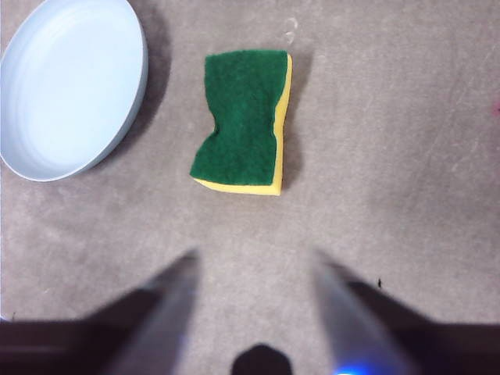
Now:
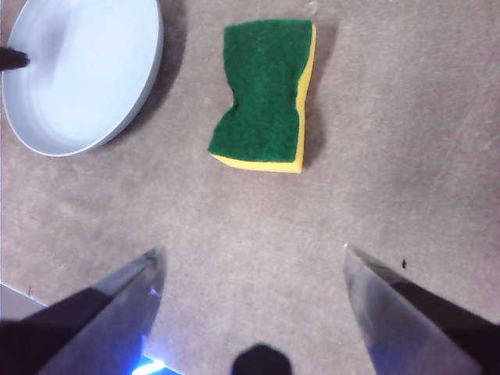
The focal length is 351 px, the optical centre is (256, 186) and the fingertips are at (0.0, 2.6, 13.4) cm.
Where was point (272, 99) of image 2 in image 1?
[250, 125]
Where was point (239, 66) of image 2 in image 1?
[219, 93]
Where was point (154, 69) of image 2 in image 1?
[138, 96]
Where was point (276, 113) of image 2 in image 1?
[254, 138]
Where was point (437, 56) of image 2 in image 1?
[406, 83]
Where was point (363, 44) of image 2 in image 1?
[337, 72]
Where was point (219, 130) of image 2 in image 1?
[200, 154]
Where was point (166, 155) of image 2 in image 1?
[150, 178]
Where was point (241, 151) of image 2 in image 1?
[221, 175]
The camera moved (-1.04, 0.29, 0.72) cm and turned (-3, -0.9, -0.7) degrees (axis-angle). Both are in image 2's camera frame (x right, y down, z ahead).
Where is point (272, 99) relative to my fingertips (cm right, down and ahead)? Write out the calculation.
In image 1: (250, 125)
Lens distortion: small
Corrected for the turn = (250, 125) rotated by (3, 0.9, 0.7) degrees = (256, 106)
Parallax in x = 256 - 272 = -16 px
Pixels from centre = 256 - 256 = 0 px
Depth = (focal length · move right - pixels from centre · move ahead) / parallax = (351 · (-1.04) - 0 · 0.72) / (-16) = (-365.04 - 0) / (-16) = -365.04 / (-16) = 22.8 cm
Right of the camera = (x - centre x) · depth / focal length = (272 - 256) · 22.8 / 351 = 1.0 cm
Down from the camera = (y - centre y) · depth / focal length = (99 - 186) · 22.8 / 351 = -5.7 cm
From the fingertips = (right, down, depth) - fingertips = (1.0, -5.7, 22.8) - (0.0, 2.6, 13.4) = (1.0, -8.3, 9.4) cm
Between the fingers? no
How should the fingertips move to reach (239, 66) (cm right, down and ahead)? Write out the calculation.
In image 1: (219, 93)
Lens distortion: small
Corrected for the turn = (219, 93) rotated by (3, 0.9, 0.7) degrees = (225, 73)
Parallax in x = 225 - 239 = -14 px
Pixels from centre = 225 - 256 = -31 px
Depth = (focal length · move right - pixels from centre · move ahead) / parallax = (351 · (-1.04) - (-31) · 0.72) / (-14) = (-365.04 - (-22.32)) / (-14) = -342.72 / (-14) = 24.5 cm
Right of the camera = (x - centre x) · depth / focal length = (239 - 256) · 24.5 / 351 = -1.2 cm
Down from the camera = (y - centre y) · depth / focal length = (66 - 186) · 24.5 / 351 = -8.4 cm
From the fingertips = (right, down, depth) - fingertips = (-1.2, -8.4, 24.5) - (0.0, 2.6, 13.4) = (-1.2, -11.0, 11.1) cm
Between the fingers? no
